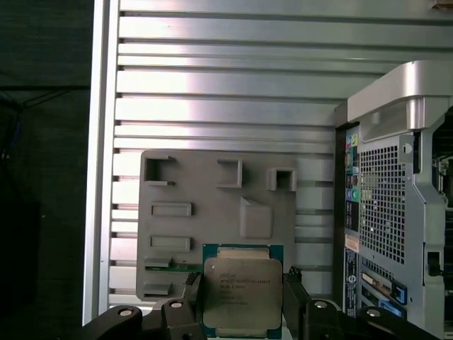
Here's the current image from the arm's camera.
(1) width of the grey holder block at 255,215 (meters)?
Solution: about 0.028m
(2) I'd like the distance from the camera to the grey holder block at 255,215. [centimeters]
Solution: about 25.0cm
